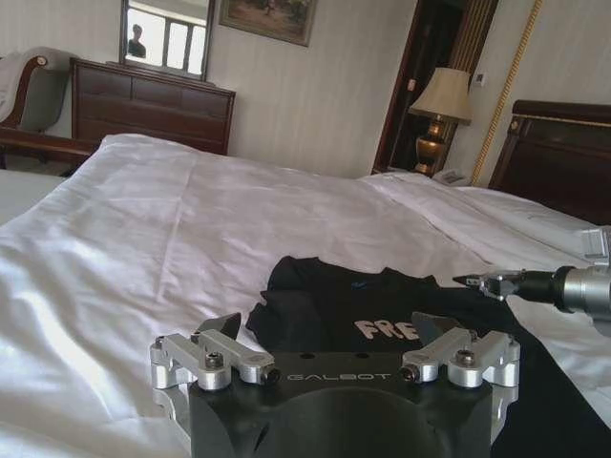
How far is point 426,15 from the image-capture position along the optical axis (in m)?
3.450

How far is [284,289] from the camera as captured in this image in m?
0.631

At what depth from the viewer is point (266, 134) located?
3.643 m

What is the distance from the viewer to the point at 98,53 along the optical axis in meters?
3.052

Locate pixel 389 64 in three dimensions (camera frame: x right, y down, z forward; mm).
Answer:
(799, -1672, 3680)

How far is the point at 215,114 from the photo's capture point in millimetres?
3000

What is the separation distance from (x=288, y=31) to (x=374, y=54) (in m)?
0.861

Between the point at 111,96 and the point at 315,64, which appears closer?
the point at 111,96

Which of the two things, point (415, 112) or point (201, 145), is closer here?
point (415, 112)

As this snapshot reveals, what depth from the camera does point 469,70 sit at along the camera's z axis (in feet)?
8.852

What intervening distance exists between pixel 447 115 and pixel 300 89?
62.66 inches

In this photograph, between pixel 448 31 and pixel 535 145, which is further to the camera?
pixel 448 31

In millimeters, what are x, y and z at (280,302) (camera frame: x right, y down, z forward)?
(-40, 100, 552)

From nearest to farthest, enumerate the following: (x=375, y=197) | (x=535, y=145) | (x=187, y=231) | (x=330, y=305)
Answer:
(x=330, y=305) < (x=187, y=231) < (x=375, y=197) < (x=535, y=145)

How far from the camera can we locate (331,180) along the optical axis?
175.6 cm

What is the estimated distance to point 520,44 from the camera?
228.8 cm

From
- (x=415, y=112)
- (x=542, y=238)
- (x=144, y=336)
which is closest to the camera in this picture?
(x=144, y=336)

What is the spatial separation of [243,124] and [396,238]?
2.831 meters

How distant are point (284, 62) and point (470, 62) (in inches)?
63.46

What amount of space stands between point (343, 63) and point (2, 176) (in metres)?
3.002

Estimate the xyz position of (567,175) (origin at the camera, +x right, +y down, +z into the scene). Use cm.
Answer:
(132.1, -30.2, 189.8)

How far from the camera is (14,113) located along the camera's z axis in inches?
96.34

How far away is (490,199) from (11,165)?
3.271m
